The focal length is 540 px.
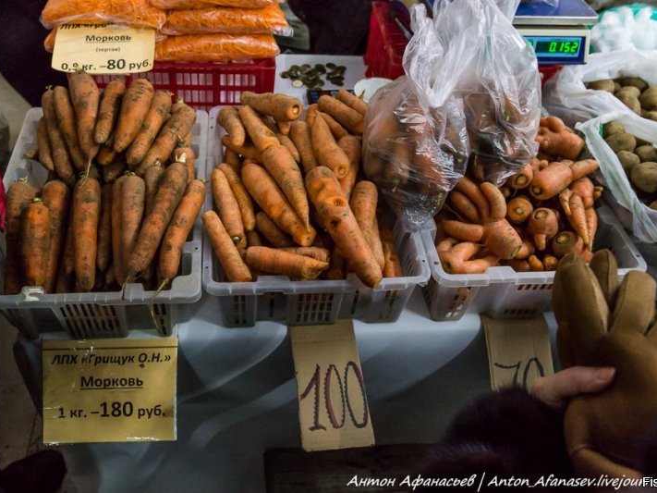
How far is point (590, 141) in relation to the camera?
4.32ft

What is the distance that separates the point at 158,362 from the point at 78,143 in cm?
51

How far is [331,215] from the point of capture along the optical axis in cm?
102

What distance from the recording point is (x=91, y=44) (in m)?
1.35

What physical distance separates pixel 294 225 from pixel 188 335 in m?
0.31

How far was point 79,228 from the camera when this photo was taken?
3.31 ft

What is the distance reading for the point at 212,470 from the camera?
1.36 metres

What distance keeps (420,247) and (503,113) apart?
328mm

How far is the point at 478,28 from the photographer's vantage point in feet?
3.59

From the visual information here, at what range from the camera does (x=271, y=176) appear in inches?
45.4

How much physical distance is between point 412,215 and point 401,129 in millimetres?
187

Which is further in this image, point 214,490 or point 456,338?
point 214,490

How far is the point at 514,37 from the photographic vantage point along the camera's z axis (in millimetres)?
1129

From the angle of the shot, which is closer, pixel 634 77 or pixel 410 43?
pixel 410 43

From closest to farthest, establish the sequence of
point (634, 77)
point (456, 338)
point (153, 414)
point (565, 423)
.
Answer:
point (565, 423) → point (153, 414) → point (456, 338) → point (634, 77)

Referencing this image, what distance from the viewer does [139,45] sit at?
1361 millimetres

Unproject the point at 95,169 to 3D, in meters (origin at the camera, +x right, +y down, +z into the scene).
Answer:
(-0.49, -0.16, 1.15)

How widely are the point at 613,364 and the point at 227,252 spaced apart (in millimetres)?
662

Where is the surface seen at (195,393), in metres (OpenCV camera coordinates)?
(-0.30, 0.33, 1.21)

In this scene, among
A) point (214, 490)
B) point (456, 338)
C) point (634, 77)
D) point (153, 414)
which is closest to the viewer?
point (153, 414)

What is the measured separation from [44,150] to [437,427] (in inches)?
44.9

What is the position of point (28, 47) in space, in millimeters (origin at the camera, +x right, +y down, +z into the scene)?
(-1071, -709, 1931)

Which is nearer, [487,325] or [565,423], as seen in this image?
[565,423]
